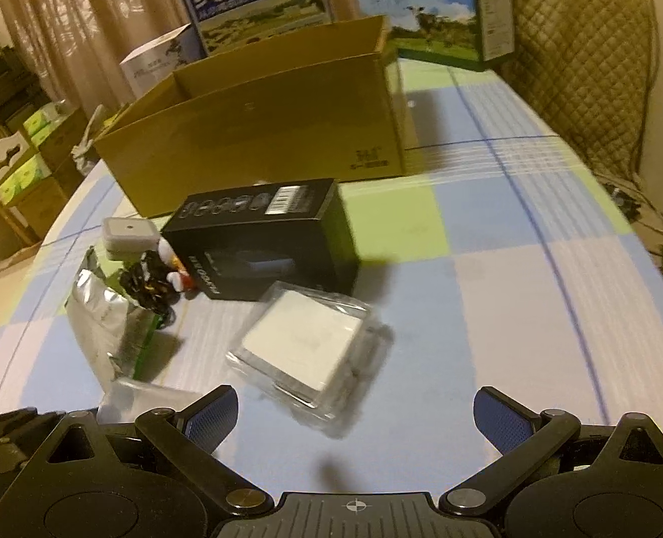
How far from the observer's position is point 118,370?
248 mm

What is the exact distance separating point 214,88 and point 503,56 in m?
0.472

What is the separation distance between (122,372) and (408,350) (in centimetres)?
21.2

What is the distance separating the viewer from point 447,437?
18.3cm

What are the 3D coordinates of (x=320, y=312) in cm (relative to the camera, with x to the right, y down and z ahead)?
(-0.7, 2.6, 22.6)

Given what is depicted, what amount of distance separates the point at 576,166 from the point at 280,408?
0.349 meters

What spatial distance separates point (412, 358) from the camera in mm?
223

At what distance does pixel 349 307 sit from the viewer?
227 mm

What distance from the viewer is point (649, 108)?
59.9 centimetres

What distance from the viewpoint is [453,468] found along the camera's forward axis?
0.170 m

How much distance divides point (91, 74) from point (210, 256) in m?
1.879

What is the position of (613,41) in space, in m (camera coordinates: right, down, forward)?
(0.590, -0.516, 0.529)

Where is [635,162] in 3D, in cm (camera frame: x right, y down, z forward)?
(74.8, -29.0, 68.6)

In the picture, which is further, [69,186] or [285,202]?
[69,186]

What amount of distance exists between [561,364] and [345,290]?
151 mm

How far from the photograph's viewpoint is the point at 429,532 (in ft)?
0.148

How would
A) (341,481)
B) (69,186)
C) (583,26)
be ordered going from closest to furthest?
(341,481), (583,26), (69,186)

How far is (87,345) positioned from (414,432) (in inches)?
10.45

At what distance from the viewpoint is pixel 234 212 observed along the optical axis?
0.787ft

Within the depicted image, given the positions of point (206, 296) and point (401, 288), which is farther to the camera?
point (206, 296)

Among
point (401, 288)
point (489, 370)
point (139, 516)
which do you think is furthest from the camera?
point (401, 288)

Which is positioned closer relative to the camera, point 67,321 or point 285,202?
point 285,202

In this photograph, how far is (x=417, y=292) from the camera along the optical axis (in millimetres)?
256
